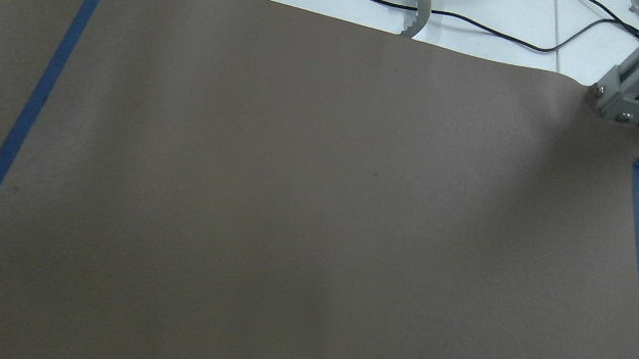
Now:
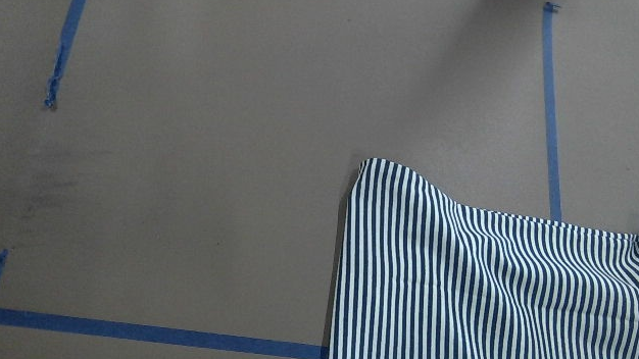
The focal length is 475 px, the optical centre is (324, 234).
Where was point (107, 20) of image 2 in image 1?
[55, 168]
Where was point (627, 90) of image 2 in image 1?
out of view
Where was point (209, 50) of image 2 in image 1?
[187, 213]
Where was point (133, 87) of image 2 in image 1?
[71, 264]
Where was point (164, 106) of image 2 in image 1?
[111, 294]
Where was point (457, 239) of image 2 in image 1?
out of view
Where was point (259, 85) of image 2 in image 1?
[249, 265]
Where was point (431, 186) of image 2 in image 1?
out of view
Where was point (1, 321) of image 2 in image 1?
out of view
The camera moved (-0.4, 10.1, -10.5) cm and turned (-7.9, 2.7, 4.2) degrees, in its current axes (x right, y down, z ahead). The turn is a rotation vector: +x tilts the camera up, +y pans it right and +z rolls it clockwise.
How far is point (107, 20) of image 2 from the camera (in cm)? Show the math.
Match in image 1: (55, 168)
Lens distortion: small
Without the rotation = (55, 168) rotated by (7.9, -2.7, -4.2) degrees = (10, 119)
Shift in y = 119 − 20 = 99 px
Pixels from centre = 119 − 234 = -115 px
Depth = (focal length × move down − pixels from centre × move ahead) ÷ shift = (475 × 10.1 − (-115) × (-10.5)) ÷ 99 = (4797.5 − 1207.5) ÷ 99 = 3590 ÷ 99 = 36.3 cm
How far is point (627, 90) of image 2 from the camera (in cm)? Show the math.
Match in image 1: out of view, so can't triangulate
Depth ≈ 43.8 cm
